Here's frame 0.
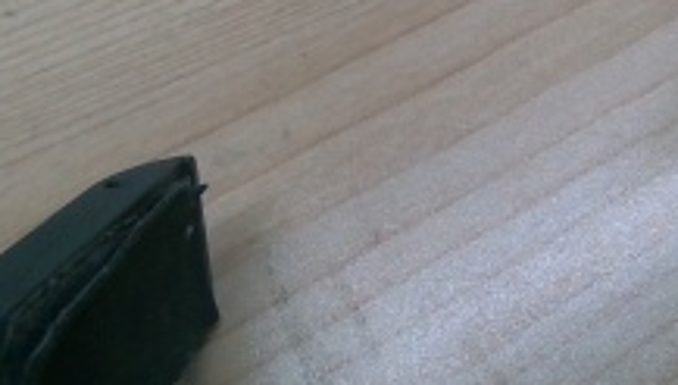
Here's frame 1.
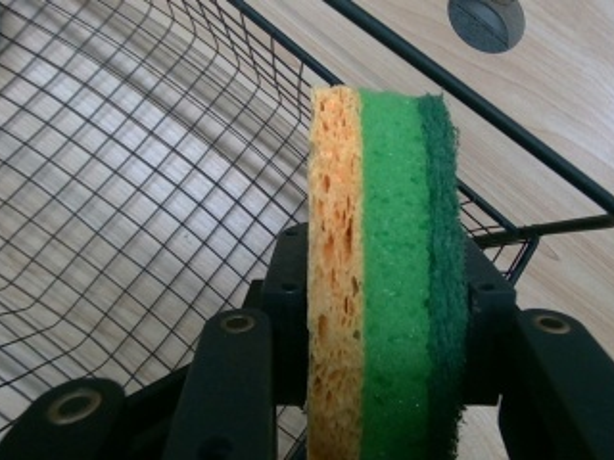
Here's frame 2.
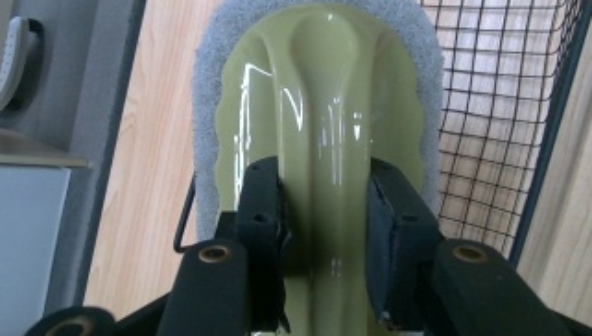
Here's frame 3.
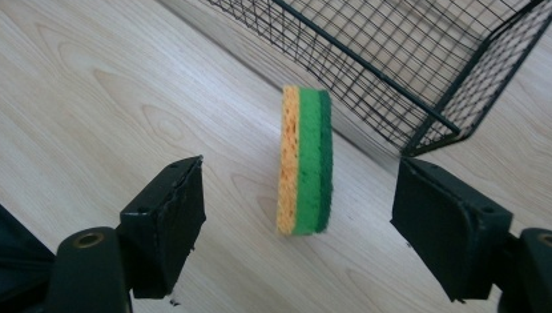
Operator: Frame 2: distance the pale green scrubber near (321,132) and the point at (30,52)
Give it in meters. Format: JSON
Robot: {"answer_m": 1.813}
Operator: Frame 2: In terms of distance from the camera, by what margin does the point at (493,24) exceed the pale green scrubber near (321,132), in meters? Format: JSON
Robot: {"answer_m": 0.155}
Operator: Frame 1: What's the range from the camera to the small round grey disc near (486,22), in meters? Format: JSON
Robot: {"answer_m": 0.239}
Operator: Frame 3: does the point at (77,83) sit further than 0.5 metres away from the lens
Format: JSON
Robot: {"answer": false}
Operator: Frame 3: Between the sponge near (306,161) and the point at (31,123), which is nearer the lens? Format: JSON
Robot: {"answer": "sponge near (306,161)"}
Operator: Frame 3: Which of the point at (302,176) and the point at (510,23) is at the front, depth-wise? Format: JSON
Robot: {"answer": "point at (302,176)"}
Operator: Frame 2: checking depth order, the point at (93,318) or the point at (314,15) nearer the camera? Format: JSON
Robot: {"answer": "point at (93,318)"}
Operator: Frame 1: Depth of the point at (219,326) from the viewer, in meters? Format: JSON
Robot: {"answer_m": 0.072}
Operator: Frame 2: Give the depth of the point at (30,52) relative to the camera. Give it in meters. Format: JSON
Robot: {"answer_m": 1.507}
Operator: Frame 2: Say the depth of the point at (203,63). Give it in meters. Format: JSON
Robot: {"answer_m": 0.122}
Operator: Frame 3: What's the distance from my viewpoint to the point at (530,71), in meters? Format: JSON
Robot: {"answer_m": 0.256}
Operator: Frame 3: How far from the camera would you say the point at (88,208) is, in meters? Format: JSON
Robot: {"answer_m": 0.232}
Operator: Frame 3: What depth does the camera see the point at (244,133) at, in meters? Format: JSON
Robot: {"answer_m": 0.244}
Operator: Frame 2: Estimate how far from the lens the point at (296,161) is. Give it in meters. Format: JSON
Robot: {"answer_m": 0.091}
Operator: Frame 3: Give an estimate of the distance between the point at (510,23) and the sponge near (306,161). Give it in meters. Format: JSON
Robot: {"answer_m": 0.237}
